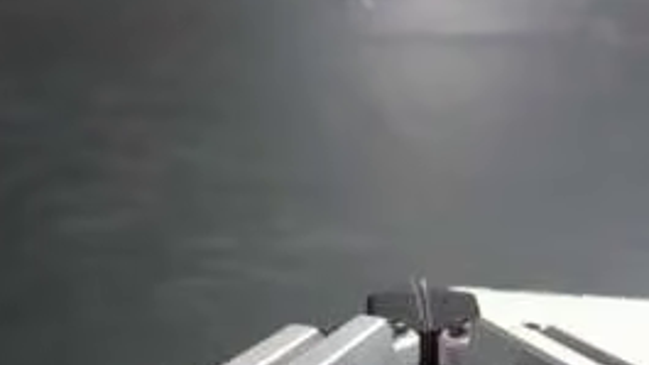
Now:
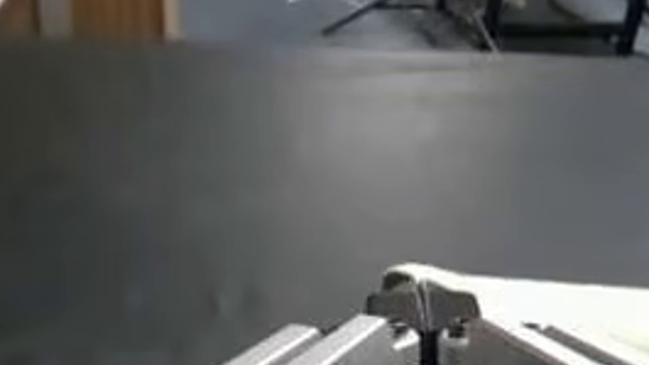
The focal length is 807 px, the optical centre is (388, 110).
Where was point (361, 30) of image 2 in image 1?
out of view
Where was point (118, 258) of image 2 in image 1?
out of view
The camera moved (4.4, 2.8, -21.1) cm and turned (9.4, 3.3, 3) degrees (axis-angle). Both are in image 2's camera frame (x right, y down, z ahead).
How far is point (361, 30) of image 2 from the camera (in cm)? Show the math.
Same point in image 1: out of view, so can't triangulate
Depth by eye ≈ 258.3 cm
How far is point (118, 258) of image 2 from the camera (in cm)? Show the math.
Same point in image 1: out of view, so can't triangulate
Depth by eye ≈ 39.0 cm
